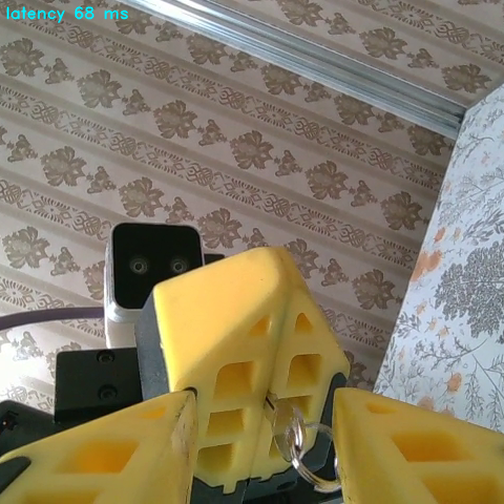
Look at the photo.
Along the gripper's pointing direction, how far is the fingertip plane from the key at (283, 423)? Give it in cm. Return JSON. {"answer_cm": 0.7}
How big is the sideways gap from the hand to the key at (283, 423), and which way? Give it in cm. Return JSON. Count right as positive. {"right_cm": 0.5}
